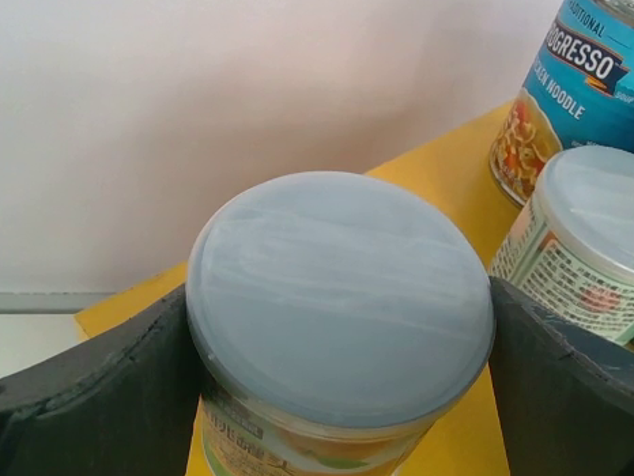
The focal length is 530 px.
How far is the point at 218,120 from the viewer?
45.1 centimetres

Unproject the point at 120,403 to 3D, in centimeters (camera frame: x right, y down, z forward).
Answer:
(-3.3, 2.8, 9.1)

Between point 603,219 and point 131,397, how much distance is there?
164 mm

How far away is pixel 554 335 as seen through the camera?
9.8cm

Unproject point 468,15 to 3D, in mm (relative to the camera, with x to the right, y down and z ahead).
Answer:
(118, -172, 398)

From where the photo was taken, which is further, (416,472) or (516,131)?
(516,131)

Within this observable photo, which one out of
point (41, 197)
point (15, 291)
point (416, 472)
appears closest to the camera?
point (416, 472)

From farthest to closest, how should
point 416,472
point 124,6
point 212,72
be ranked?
point 212,72 → point 124,6 → point 416,472

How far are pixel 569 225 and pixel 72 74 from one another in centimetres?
37.6

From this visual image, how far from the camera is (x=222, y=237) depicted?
12.9 centimetres

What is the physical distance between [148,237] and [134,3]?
248 millimetres

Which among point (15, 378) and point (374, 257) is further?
point (374, 257)

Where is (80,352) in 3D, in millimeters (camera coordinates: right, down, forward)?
(-42, 20, 97)

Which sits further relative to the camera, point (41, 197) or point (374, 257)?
point (41, 197)

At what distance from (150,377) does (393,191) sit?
0.080 metres

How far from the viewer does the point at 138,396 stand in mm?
99

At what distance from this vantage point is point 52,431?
0.072m

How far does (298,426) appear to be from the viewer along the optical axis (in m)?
0.110

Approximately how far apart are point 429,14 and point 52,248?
1.403 ft

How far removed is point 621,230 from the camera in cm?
17.9

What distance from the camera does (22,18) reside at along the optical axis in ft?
1.233

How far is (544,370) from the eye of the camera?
0.319ft

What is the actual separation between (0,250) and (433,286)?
21.49 inches
